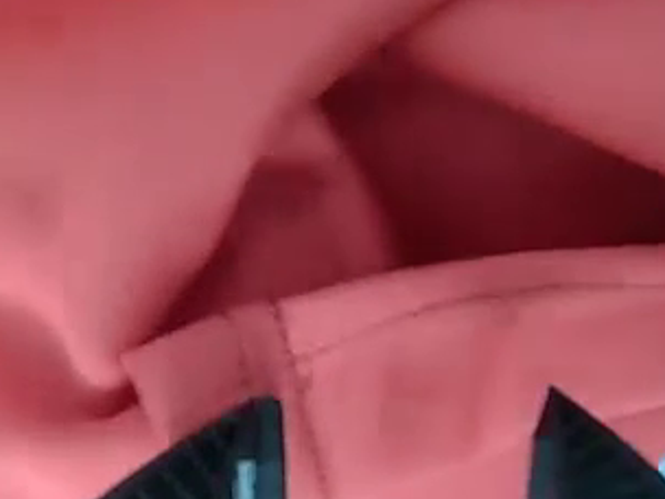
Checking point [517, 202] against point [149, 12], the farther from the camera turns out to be point [517, 202].
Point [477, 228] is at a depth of 5.5 in.
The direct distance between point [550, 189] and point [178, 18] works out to 2.2 in.
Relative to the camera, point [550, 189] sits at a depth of 5.4 in.
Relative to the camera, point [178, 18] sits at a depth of 4.6 in.
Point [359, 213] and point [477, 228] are 0.7 in apart.
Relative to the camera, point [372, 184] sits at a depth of 5.4 in.
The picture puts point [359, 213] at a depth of 5.4 in.
